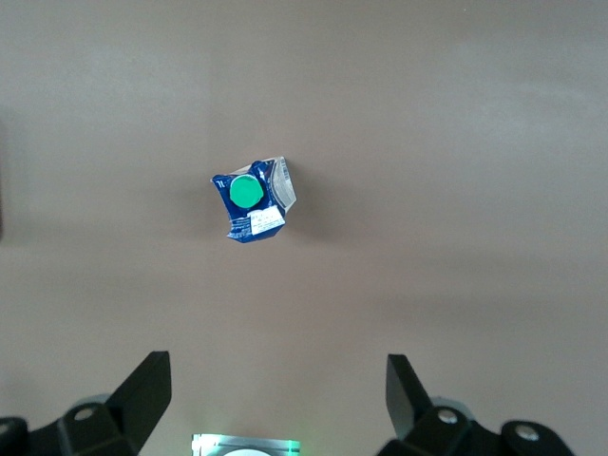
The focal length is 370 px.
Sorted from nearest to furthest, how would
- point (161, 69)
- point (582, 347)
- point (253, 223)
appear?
point (253, 223) → point (161, 69) → point (582, 347)

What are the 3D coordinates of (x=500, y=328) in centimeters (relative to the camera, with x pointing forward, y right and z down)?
(61.4, 32.6, 16.6)

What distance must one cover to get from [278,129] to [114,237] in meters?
0.32

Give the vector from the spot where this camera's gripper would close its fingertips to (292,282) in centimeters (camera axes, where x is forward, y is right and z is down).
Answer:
(43.8, -1.3, 2.7)

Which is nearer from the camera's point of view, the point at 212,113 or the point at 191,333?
the point at 212,113

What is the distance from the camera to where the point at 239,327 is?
61.9cm

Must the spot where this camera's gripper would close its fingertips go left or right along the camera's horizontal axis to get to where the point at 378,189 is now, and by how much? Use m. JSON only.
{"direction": "right", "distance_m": 0.122}

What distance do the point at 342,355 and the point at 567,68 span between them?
0.56 metres

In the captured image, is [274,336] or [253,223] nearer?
[253,223]

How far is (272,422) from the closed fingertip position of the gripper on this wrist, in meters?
0.57

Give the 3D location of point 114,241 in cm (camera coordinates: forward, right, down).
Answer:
(59.1, -31.0, 2.0)

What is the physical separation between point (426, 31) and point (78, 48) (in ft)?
1.65

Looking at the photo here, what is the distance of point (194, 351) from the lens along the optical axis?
2.066 feet

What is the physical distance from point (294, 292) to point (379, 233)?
167 millimetres

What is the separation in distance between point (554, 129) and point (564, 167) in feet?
0.20

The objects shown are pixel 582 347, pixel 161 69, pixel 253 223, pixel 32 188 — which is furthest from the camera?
pixel 582 347

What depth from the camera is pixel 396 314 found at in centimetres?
61.1

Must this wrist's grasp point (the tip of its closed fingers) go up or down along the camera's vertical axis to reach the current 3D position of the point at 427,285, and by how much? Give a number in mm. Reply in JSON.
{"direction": "down", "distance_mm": 32}

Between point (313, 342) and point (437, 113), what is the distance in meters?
0.41

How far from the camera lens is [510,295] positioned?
0.60 meters

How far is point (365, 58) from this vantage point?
529 millimetres

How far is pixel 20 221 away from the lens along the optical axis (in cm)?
58.4

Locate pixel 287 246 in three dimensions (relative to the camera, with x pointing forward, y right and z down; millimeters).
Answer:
(589, -30, 27)

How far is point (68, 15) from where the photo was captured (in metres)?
0.52

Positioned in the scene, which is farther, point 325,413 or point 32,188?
point 325,413

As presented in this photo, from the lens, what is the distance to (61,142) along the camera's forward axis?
21.96 inches

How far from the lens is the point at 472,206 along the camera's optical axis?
1.877 feet
